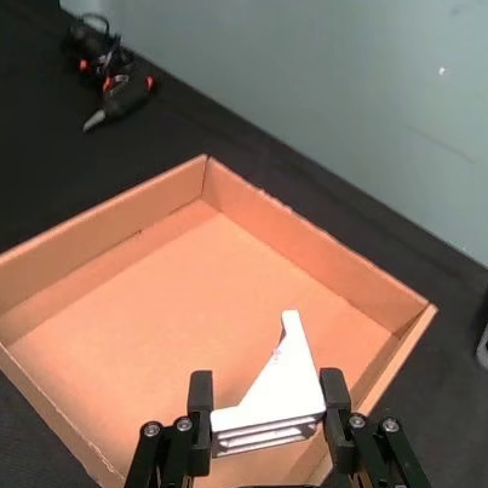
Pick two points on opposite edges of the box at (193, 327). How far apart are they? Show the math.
Physical size ≈ 21.1 cm
Opposite edges: (34, 406), (350, 251)
Apparent size = √((350 − 34)² + (406 − 251)²) = 352 px
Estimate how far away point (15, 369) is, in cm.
23.0
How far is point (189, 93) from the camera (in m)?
0.52
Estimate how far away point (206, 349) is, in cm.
28.9
